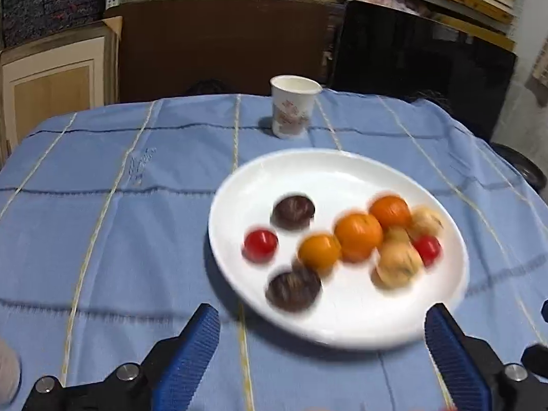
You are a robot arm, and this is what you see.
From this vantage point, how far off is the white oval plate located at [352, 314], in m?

0.261

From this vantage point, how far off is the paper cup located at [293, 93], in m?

0.408

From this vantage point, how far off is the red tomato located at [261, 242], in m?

0.267

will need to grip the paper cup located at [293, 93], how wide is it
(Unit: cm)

5.9

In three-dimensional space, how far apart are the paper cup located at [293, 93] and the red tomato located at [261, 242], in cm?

24.2

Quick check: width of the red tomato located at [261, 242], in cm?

2.8

